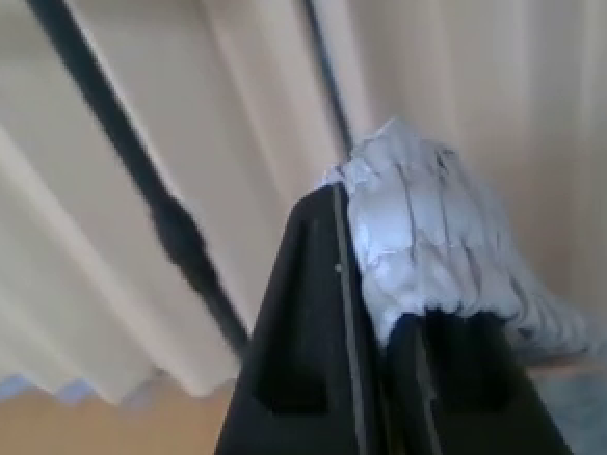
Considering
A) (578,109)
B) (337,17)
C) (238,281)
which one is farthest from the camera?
(238,281)

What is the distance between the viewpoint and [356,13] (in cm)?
64.6

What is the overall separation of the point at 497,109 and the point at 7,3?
54.2 cm

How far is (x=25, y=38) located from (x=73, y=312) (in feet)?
1.948

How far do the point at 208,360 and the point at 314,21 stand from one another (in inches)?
31.34

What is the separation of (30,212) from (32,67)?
1.053ft

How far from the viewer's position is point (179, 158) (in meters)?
0.826

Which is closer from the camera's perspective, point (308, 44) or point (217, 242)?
point (308, 44)

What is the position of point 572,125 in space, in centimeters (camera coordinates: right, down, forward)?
(31.9, -12.1, 80.1)

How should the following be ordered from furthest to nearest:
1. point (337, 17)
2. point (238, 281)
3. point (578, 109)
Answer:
1. point (238, 281)
2. point (578, 109)
3. point (337, 17)

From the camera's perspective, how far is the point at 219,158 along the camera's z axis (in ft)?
2.837

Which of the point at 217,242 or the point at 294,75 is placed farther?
the point at 217,242

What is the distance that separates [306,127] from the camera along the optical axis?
793 mm

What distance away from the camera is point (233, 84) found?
2.690ft

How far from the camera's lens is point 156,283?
1.093 meters

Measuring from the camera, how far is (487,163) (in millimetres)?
832

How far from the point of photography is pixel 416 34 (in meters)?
0.724

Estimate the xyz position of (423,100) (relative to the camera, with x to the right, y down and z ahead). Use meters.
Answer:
(0.138, -0.148, 0.788)

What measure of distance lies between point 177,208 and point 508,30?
37.9 cm

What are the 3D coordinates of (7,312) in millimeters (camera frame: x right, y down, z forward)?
(-516, 148, 1168)

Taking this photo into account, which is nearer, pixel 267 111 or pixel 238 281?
pixel 267 111

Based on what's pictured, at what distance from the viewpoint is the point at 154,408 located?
1.379 m

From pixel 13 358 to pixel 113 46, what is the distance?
0.907 meters
